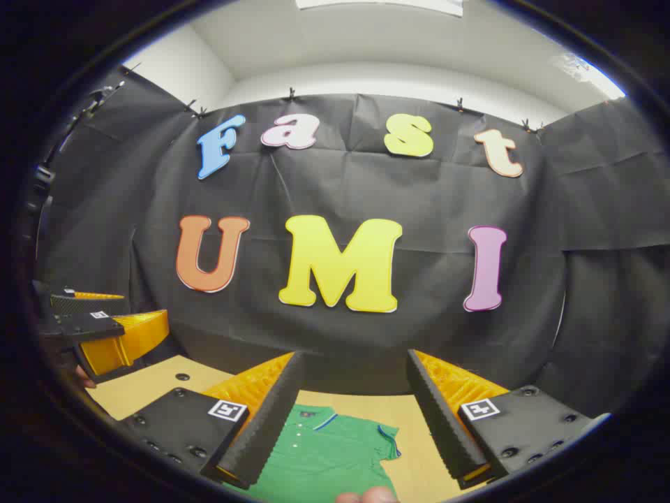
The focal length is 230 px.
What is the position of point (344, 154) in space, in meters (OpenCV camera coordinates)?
(0.029, -0.411, 0.760)

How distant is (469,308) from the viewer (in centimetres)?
58.4

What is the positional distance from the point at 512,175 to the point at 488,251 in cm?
44.7

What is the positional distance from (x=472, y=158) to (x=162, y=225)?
4.301 feet

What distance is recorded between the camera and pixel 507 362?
0.539 m

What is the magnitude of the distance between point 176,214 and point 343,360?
876mm

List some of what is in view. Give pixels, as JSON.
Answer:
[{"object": "counter", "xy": [142, 390]}, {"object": "shirt", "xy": [324, 454]}]

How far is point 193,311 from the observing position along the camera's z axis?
0.642 meters

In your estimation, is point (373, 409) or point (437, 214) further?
point (437, 214)

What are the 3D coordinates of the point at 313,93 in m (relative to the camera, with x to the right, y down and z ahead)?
(-0.134, -0.913, 0.860)

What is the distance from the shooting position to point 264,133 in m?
0.795

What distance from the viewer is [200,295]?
25.74 inches

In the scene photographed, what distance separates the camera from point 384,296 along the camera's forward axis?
627 mm

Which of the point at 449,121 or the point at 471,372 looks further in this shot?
the point at 449,121

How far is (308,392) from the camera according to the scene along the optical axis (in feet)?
1.984

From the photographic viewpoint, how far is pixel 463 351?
0.579 m

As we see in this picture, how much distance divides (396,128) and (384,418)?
3.879 feet

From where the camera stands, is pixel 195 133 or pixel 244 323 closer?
pixel 244 323
